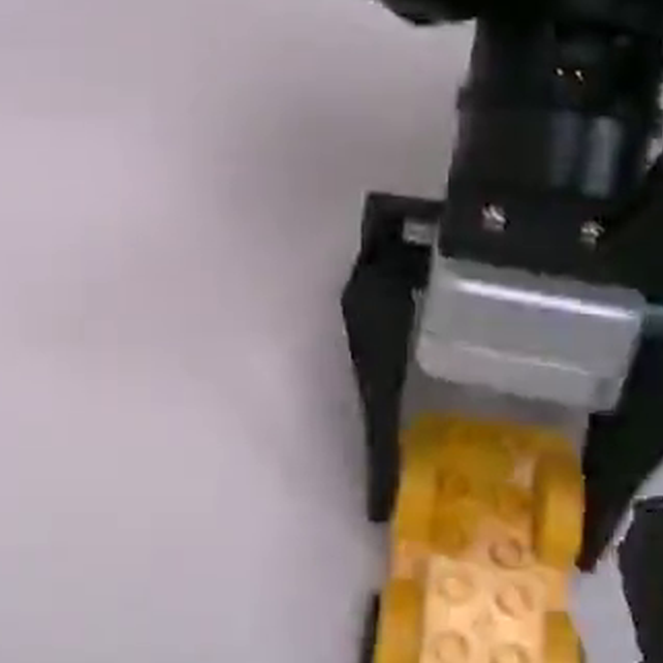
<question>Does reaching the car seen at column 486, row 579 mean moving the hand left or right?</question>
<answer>right</answer>
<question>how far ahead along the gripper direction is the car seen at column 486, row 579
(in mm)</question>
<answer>~94 mm</answer>
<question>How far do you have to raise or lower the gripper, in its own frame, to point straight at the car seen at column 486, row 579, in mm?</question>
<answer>111 mm down</answer>
